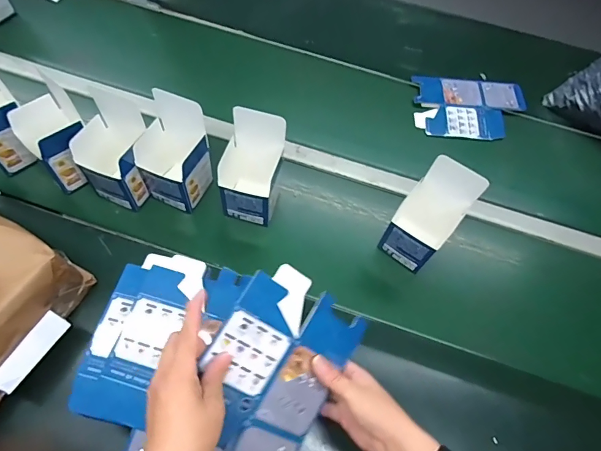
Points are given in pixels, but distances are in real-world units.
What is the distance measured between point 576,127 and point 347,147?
1.633 ft

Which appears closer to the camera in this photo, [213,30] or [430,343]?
[430,343]

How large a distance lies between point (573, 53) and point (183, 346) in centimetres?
104.7

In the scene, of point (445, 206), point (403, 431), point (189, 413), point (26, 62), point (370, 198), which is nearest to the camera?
point (189, 413)

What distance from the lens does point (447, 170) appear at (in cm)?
55.4

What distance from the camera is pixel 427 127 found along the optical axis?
2.583 feet

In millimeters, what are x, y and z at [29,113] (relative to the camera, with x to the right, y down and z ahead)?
(-417, -172, 597)

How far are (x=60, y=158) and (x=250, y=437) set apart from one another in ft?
1.64

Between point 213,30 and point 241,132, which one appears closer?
point 241,132

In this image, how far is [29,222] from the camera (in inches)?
24.31

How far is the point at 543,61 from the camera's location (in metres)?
0.89

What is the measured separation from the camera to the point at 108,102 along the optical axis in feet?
1.89

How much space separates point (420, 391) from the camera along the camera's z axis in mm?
573

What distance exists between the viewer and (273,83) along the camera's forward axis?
80.1 cm

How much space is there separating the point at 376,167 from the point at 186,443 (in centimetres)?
59.0

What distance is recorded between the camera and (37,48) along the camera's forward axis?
82.3 centimetres

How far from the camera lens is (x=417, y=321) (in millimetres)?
661

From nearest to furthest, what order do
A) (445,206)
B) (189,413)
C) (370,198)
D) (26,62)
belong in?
(189,413), (445,206), (370,198), (26,62)

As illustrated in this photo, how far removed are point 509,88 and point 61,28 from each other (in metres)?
0.97

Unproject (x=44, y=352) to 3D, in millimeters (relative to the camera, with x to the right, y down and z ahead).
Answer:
(-328, 163, 498)

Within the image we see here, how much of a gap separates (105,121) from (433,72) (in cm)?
70.5

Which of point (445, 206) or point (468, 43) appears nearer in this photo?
point (445, 206)

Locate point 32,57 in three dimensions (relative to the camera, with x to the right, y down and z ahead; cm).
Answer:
(-56.2, -35.2, 81.5)
